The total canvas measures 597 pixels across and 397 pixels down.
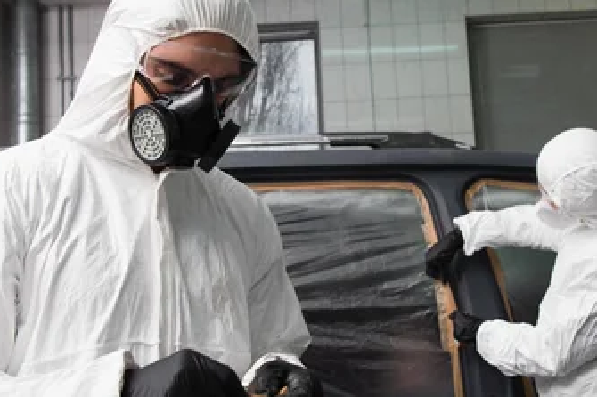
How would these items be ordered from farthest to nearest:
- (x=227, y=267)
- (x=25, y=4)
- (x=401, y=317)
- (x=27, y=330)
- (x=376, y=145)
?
(x=25, y=4) → (x=376, y=145) → (x=401, y=317) → (x=227, y=267) → (x=27, y=330)

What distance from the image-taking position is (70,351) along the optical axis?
1.05 meters

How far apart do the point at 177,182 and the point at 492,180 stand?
3.90ft

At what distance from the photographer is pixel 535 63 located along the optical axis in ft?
18.0

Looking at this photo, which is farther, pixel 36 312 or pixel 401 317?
pixel 401 317

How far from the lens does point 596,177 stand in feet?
6.43

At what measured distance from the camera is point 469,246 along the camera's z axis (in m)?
1.92

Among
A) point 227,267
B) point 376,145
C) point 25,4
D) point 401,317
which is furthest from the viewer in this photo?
point 25,4

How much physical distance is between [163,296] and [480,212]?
1111mm

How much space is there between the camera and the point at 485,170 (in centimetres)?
209

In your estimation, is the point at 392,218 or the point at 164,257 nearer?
the point at 164,257

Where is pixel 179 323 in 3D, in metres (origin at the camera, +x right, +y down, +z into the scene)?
(-0.19, 0.20, 1.13)

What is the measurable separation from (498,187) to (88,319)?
1.44 metres

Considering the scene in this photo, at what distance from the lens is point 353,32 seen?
215 inches

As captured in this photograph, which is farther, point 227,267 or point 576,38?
point 576,38

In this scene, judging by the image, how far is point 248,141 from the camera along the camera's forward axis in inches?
93.7

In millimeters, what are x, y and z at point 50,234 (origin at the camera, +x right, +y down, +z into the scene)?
(-384, 55, 1086)

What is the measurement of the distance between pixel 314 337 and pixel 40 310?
3.28 feet

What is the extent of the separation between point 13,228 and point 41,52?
4.92 meters

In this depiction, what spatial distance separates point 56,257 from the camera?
1.07 metres

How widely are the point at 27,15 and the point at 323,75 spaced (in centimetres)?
235

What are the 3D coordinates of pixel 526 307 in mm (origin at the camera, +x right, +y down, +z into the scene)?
(714, 340, 2101)

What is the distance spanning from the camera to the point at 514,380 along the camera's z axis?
193 centimetres
